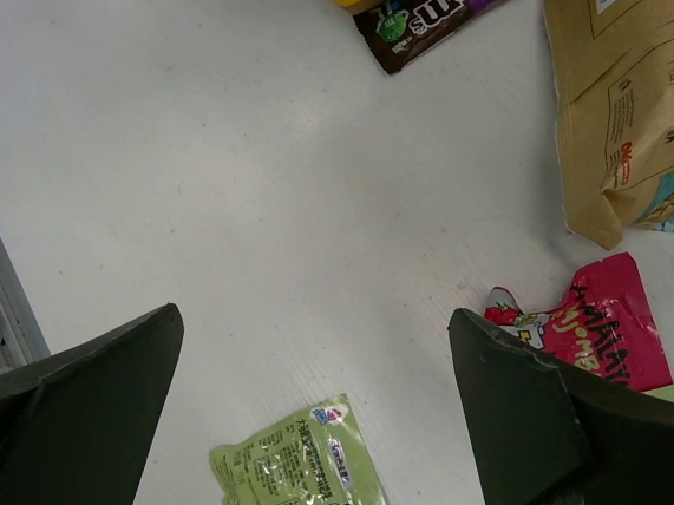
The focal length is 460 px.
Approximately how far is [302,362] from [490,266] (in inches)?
5.53

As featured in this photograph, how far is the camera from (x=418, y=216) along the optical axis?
319 mm

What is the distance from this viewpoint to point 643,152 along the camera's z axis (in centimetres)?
20.8

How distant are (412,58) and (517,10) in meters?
0.083

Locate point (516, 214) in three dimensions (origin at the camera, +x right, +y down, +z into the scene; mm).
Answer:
(118, -25, 306)

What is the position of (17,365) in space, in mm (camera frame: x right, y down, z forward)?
(-256, 90, 361)

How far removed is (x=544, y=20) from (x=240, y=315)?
30.2 cm

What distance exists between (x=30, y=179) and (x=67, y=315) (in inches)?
5.16

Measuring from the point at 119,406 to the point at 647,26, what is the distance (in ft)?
0.907

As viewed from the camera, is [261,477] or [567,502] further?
[261,477]

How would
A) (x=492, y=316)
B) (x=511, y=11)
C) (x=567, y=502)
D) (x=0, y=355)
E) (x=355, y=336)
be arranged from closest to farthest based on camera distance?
(x=567, y=502), (x=492, y=316), (x=355, y=336), (x=511, y=11), (x=0, y=355)

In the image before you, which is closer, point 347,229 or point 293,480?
point 293,480

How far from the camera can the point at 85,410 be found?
9.1 centimetres

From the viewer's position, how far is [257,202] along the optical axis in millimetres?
347

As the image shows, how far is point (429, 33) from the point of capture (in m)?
0.337

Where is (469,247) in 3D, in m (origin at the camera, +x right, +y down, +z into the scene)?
(0.088, -0.003, 0.307)

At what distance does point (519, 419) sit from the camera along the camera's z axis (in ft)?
0.312

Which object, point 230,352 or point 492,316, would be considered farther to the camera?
point 230,352

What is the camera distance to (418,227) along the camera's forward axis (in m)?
0.317

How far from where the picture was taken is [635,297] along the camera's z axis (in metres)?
0.267

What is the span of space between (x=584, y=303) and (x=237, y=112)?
0.283 m

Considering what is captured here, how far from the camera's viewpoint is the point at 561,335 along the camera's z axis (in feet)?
0.885

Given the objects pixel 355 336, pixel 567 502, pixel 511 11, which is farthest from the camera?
pixel 511 11
